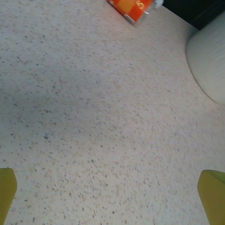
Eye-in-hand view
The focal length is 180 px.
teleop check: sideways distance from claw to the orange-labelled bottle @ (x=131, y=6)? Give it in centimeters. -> To be in line with the orange-labelled bottle @ (x=131, y=6), the fingertips should slide 4.7 centimeters right.
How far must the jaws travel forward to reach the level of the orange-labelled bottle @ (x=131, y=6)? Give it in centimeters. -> The approach depth from the fingertips to the orange-labelled bottle @ (x=131, y=6) is about 34.7 centimeters.
